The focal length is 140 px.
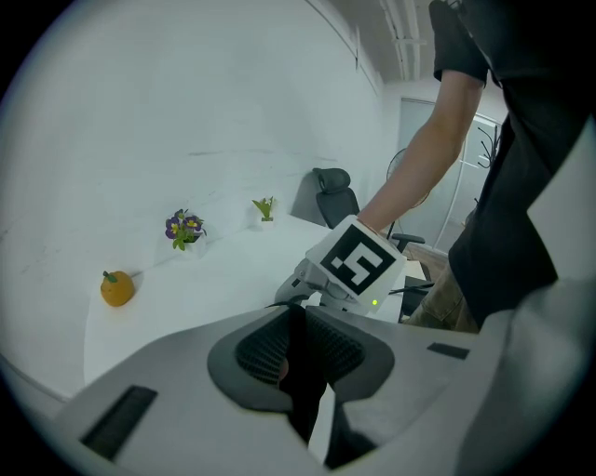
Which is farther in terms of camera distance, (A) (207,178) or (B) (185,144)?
(A) (207,178)

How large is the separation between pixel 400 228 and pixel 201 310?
2.71 metres

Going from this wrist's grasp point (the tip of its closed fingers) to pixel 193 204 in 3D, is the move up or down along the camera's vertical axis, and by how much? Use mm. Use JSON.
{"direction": "up", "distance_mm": 159}

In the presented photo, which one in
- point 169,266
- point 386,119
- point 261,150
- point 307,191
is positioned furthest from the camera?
point 386,119

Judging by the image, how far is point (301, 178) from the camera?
75.2 cm

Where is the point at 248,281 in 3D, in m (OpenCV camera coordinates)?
(-0.125, 0.113, 0.341)

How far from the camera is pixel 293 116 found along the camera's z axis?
0.55 m

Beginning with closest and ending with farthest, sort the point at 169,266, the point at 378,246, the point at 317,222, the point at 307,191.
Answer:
the point at 378,246 → the point at 169,266 → the point at 307,191 → the point at 317,222

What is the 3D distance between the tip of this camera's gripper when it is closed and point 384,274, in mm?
77

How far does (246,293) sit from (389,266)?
301 mm

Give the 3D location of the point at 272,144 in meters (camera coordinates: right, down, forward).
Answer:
(-0.105, -0.399, 0.534)

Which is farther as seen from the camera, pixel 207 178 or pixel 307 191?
pixel 307 191

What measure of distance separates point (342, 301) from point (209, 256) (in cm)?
42.6

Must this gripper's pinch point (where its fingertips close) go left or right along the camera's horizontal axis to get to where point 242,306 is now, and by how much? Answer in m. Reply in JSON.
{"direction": "left", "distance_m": 0.126}

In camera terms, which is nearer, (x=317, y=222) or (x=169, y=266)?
(x=169, y=266)

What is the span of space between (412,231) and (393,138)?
1557 mm

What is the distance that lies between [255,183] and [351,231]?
0.52 m

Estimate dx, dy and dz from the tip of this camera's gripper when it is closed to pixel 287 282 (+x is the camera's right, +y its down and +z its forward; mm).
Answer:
(-21, 10, 82)

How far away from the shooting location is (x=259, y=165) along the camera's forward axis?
530 mm

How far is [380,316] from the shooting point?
0.830 ft

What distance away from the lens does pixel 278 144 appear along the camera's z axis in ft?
1.84

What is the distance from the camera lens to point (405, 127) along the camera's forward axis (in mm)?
1530

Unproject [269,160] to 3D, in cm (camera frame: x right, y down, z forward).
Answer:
(-11.8, -33.3, 55.8)

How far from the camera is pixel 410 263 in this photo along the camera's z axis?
0.81 metres

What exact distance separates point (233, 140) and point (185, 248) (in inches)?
15.42

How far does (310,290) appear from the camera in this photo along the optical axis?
7.05 inches

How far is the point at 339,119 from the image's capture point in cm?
83.2
